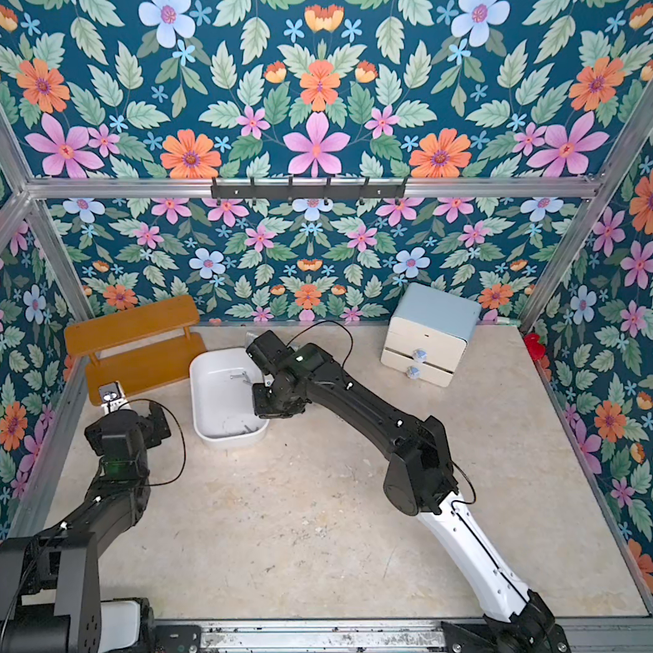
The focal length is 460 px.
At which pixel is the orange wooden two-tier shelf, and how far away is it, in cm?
(144, 347), 117.5 cm
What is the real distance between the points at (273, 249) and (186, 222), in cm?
21.1
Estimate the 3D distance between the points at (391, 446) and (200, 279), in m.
0.713
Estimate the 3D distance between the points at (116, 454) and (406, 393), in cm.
68.7
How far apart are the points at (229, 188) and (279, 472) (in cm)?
59.6
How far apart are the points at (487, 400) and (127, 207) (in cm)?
93.3
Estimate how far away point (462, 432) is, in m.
1.011
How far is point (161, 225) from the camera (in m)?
1.030
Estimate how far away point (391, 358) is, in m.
1.091
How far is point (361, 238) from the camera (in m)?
1.071
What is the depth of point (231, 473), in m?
0.956
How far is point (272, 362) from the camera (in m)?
0.787
